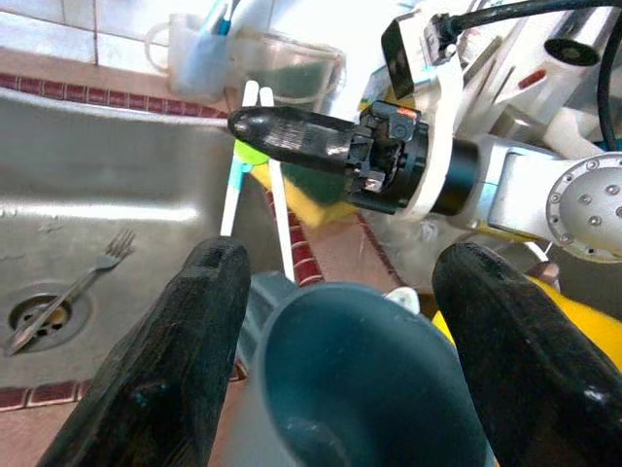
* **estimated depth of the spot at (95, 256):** 448 millimetres.
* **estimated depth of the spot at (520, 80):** 617 millimetres.
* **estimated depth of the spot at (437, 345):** 159 millimetres.
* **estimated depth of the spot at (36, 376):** 346 millimetres.
